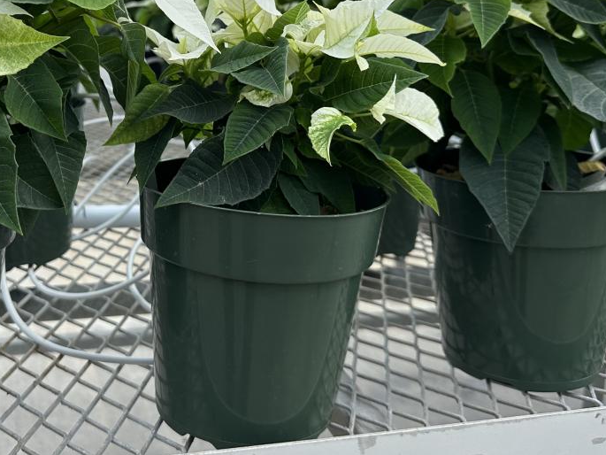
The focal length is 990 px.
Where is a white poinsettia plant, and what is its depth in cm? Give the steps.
Location: (280, 98)
Endpoints: (131, 98), (430, 98)
Apparent size = 430 - 131 = 299 px
True size ~ 18.4 cm
Distance from the camera = focal length * true size / apparent size = 990 * 18.4 / 299 = 60.9 cm
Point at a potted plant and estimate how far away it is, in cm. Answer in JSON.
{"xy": [537, 102], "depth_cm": 71.7}
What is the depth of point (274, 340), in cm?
59.9
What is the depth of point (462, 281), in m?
0.739
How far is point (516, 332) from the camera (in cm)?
71.2
